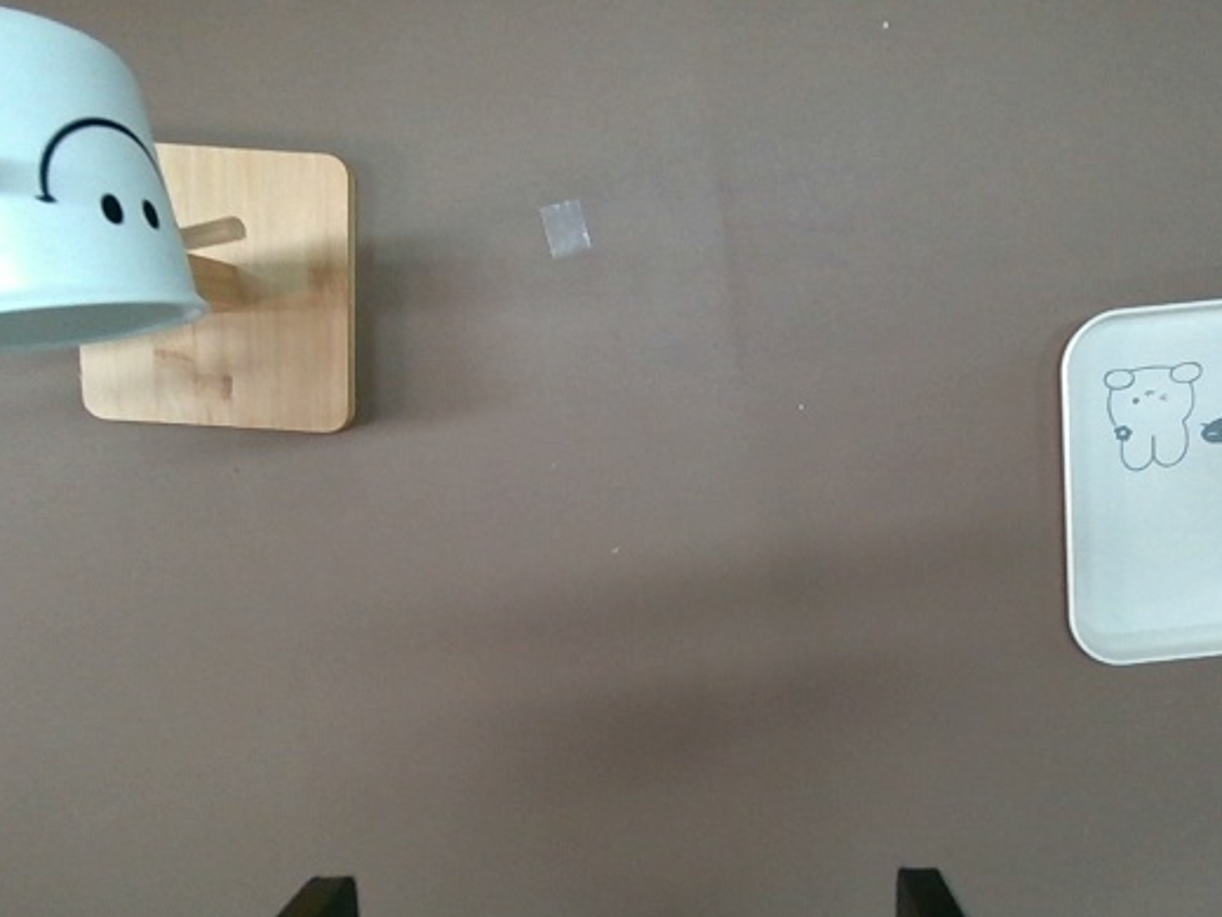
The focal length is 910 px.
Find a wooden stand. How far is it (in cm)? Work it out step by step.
Location: (264, 363)
Edges: (215, 423), (231, 149)
Apparent span = √((231 − 215)² + (423 − 149)²) = 274 px
Actual span ≈ 15.7 cm
Depth = focal length × actual span / apparent span = 910 × 15.7 / 274 = 52.1 cm
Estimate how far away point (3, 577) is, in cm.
56.9
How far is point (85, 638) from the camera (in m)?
0.576
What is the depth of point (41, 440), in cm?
55.5
